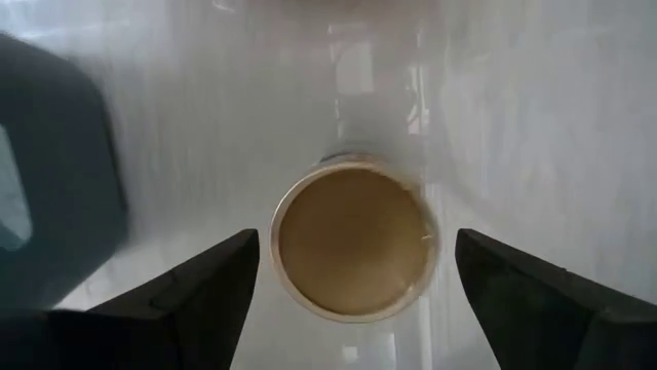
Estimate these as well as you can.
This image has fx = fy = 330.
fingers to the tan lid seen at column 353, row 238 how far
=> I estimate 0.4 cm.
